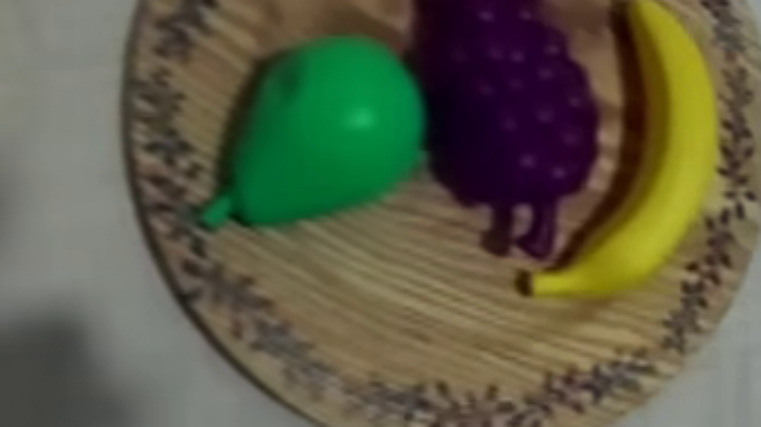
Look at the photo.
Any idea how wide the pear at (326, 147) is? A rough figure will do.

approximately 8cm

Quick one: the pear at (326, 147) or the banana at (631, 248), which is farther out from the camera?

the banana

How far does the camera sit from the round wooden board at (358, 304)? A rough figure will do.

approximately 38cm

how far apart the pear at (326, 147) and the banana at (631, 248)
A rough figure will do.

approximately 15cm

